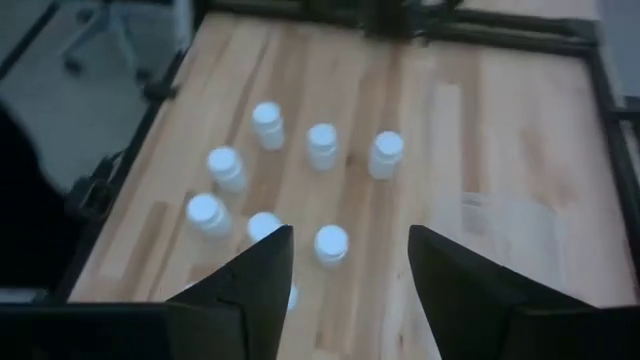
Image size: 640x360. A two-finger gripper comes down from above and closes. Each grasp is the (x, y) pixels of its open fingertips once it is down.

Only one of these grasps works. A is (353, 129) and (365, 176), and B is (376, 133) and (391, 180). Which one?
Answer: B

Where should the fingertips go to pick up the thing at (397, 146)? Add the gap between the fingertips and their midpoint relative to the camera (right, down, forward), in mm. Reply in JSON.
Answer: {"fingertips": [[364, 149], [406, 162]], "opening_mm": 61, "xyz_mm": [90, -37, 458]}

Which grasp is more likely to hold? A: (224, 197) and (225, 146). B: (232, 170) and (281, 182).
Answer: A

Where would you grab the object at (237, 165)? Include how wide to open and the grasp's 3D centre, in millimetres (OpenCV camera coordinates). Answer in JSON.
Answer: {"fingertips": [[208, 180], [247, 161]], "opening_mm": 58, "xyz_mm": [-127, -15, 446]}

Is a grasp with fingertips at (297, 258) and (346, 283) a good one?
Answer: No

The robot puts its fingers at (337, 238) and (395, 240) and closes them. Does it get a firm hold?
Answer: No

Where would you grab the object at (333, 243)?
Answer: [[307, 247], [353, 248]]

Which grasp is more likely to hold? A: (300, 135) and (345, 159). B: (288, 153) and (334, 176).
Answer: A

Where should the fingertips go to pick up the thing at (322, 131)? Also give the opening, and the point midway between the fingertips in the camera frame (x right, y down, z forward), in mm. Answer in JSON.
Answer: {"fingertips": [[301, 147], [343, 147]], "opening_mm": 59, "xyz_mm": [2, -48, 462]}

